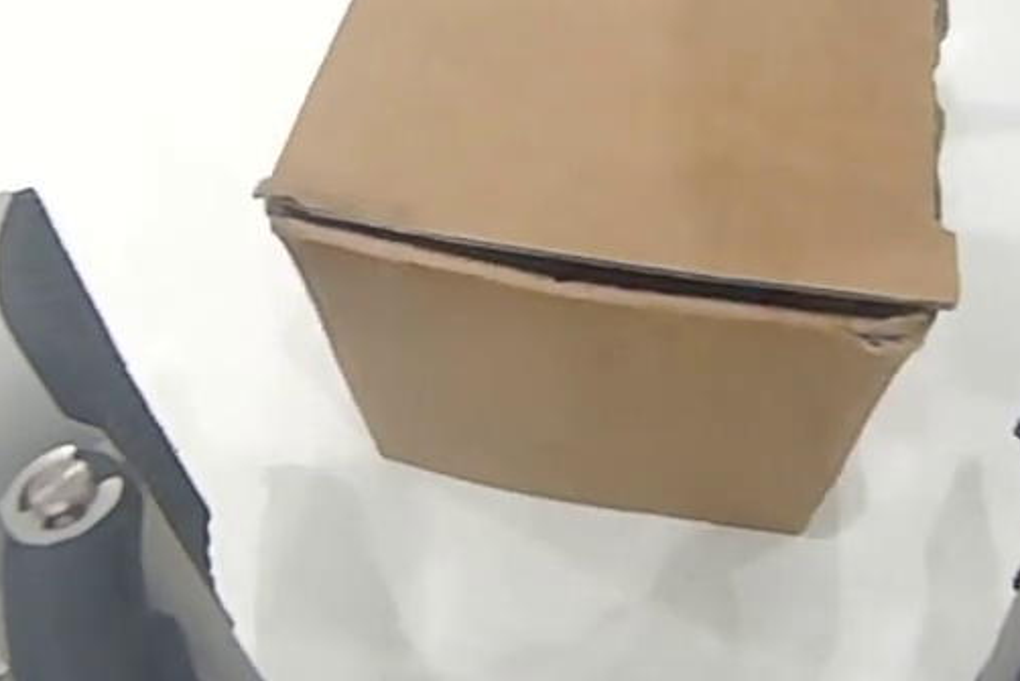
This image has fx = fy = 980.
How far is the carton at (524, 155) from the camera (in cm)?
11.3
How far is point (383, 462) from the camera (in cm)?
17.5
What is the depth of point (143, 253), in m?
0.199
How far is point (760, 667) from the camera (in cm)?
15.8
